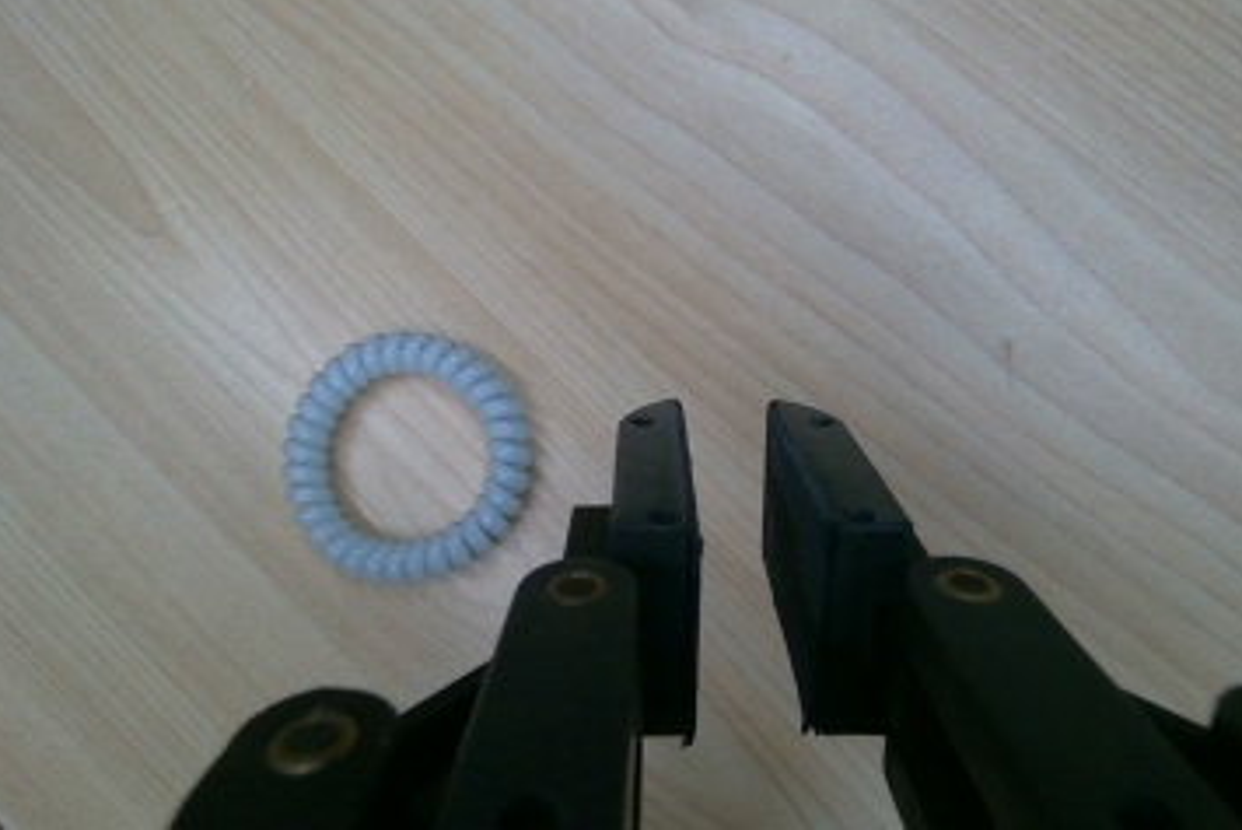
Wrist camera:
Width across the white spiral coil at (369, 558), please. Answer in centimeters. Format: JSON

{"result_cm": 5.2}

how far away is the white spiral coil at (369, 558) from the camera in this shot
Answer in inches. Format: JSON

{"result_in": 6.2}

